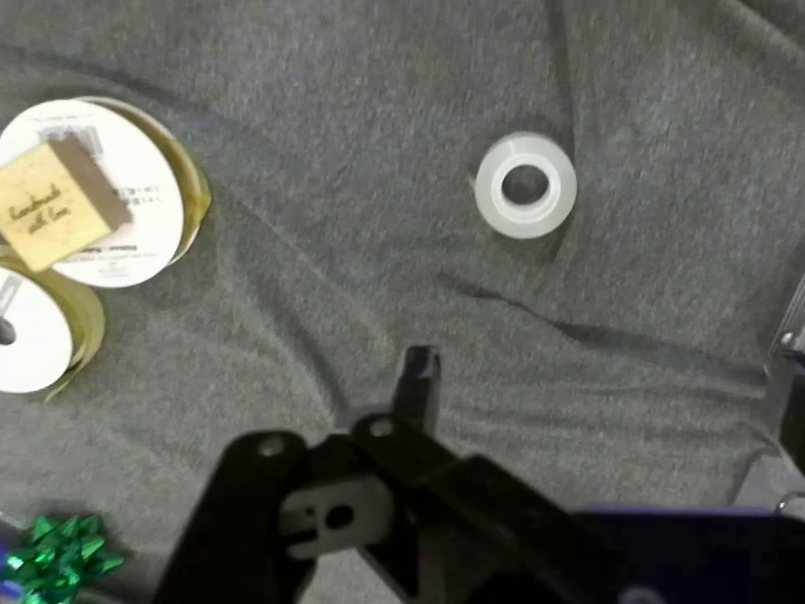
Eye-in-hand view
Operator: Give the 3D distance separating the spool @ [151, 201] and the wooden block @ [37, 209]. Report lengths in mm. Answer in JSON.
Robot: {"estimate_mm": 55}
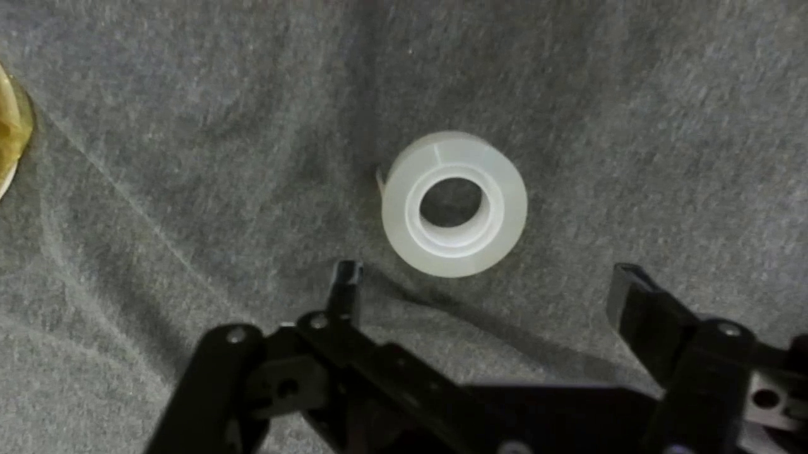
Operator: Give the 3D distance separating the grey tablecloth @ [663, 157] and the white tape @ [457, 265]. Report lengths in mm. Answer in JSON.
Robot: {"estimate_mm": 91}
